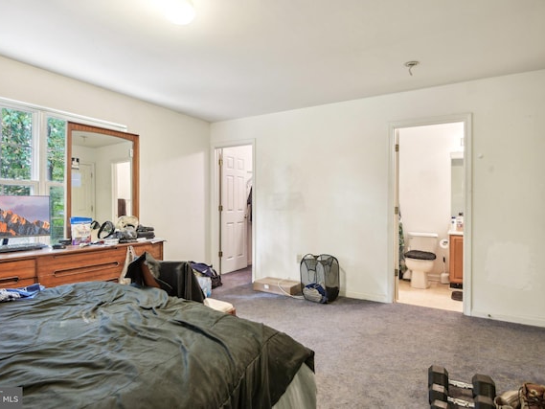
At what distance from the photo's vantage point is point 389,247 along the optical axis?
149 inches

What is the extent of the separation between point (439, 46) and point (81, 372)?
10.3 ft

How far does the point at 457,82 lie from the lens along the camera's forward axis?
11.3 feet

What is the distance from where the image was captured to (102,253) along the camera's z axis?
292cm

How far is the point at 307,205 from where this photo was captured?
14.2ft

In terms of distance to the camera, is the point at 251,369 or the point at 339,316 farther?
the point at 339,316

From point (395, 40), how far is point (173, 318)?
2.56 meters

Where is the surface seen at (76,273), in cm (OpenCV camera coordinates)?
(-171, 60, 271)

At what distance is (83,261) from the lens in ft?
9.08

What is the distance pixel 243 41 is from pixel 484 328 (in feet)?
11.1

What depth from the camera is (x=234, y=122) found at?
16.1 ft

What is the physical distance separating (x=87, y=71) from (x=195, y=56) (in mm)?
1140

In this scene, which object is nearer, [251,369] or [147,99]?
[251,369]

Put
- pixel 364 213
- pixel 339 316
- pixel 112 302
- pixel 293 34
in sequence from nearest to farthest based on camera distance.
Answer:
pixel 112 302 → pixel 293 34 → pixel 339 316 → pixel 364 213

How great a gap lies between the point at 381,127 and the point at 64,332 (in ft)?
12.0

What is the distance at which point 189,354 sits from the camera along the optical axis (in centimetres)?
108

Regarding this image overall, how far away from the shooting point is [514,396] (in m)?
1.76

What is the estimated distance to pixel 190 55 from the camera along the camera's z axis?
276cm

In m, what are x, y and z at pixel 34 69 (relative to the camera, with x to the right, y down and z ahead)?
(-2.24, -1.27, 2.92)

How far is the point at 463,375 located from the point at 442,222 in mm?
3201

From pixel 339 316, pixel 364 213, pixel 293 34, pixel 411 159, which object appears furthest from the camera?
pixel 411 159

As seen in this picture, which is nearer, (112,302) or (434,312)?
(112,302)

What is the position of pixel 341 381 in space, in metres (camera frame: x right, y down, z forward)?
(0.46, 1.18, 2.13)
